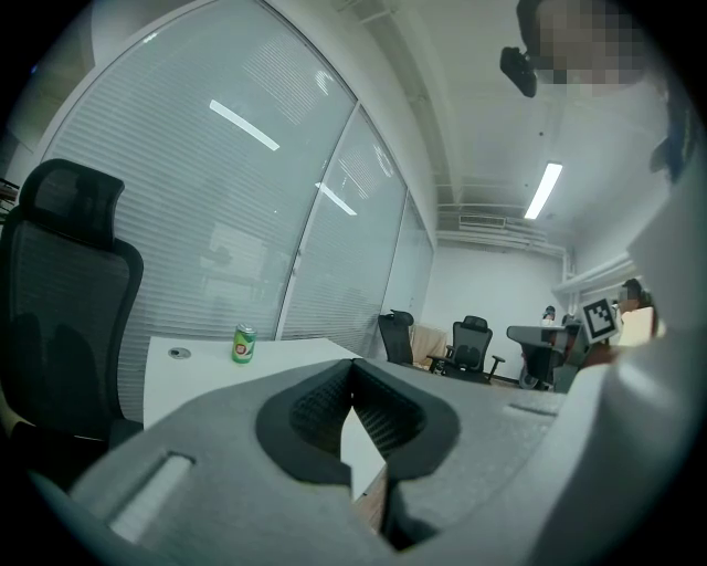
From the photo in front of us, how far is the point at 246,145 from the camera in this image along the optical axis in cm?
46.8

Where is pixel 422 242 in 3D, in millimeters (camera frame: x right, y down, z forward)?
(1127, -618, 2615)

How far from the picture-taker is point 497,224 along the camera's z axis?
2.54 m

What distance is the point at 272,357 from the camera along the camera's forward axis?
0.52 m

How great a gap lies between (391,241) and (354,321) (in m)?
0.86

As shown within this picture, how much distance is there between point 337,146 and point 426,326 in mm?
3072

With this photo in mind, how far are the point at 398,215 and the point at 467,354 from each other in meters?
1.91

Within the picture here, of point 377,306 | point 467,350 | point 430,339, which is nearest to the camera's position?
point 377,306

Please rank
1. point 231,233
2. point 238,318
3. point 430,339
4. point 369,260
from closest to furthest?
point 231,233
point 238,318
point 369,260
point 430,339

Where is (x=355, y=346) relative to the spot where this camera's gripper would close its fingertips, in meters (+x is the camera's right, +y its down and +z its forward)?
(-0.002, 0.516, 1.251)

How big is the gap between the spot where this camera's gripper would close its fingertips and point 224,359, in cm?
51.7

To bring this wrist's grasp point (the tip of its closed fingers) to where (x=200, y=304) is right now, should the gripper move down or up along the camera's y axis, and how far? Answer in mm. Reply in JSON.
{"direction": "down", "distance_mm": 34}

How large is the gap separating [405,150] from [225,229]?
6.519ft

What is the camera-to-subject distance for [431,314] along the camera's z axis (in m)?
3.43

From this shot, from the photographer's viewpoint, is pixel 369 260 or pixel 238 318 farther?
pixel 369 260

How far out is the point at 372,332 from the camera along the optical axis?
1.59 m

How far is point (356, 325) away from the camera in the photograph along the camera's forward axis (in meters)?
1.32

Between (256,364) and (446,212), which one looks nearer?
(256,364)

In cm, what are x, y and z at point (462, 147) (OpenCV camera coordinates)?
(163.2, -200.7, 186.2)

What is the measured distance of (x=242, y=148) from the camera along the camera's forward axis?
461mm

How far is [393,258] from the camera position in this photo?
169.4 centimetres

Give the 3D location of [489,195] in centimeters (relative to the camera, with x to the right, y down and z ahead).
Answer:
(263.8, -165.4, 250.9)

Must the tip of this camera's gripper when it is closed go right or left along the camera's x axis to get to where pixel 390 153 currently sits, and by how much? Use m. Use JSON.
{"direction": "right", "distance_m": 0.329}

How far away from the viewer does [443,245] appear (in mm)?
3672

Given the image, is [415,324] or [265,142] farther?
[415,324]

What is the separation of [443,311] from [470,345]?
1.61 m

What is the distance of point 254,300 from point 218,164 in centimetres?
54.2
